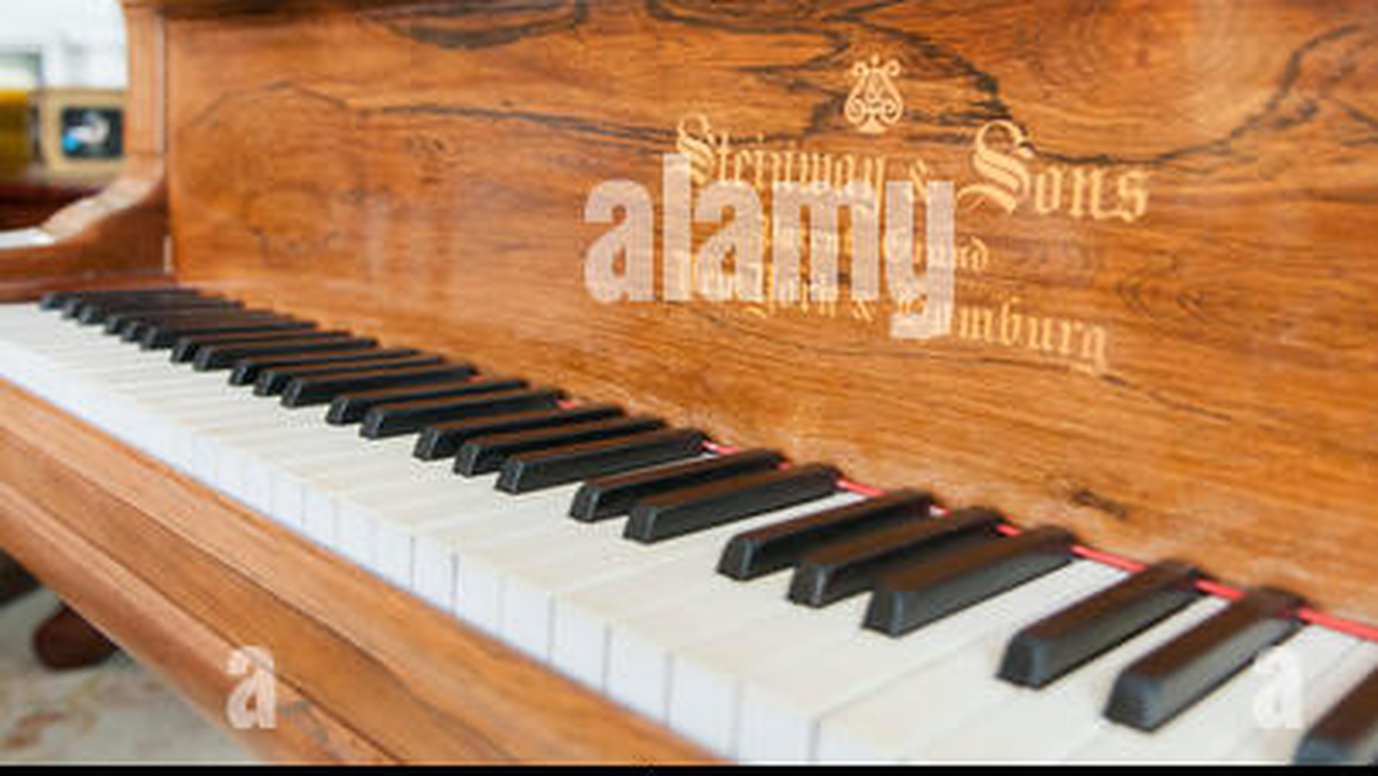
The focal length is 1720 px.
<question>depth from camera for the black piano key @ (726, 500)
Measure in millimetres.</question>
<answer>~646 mm.</answer>
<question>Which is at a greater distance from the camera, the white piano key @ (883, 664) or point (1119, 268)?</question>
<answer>Point (1119, 268).</answer>
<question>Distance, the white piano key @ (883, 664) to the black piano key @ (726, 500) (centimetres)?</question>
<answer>~13.2 cm.</answer>
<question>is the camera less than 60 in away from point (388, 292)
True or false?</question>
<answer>True.</answer>
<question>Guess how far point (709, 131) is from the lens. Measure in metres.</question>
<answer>~0.751 m.</answer>
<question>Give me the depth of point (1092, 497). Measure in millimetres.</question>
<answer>~629 mm.</answer>
